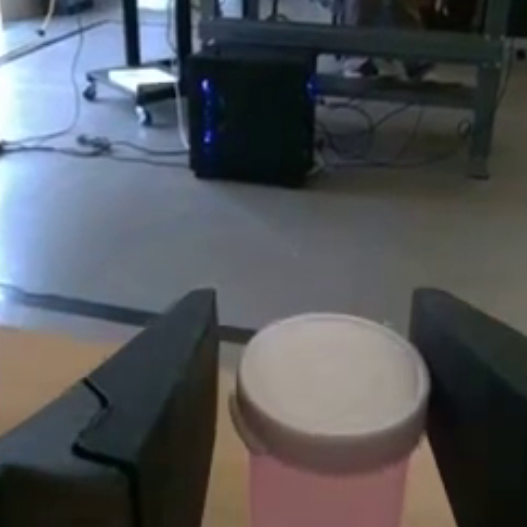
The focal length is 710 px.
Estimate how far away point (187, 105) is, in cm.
273.8
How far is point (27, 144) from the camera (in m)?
3.060
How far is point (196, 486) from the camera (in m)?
0.085
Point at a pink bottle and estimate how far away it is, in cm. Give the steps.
Pixel: (328, 456)
Edge pixels: (248, 448), (417, 448)
Span in pixels = 417 − 248 = 169 px
Actual span ≈ 2.2 cm
Depth = focal length × actual span ÷ span in pixels = 710 × 2.2 ÷ 169 = 9.2 cm
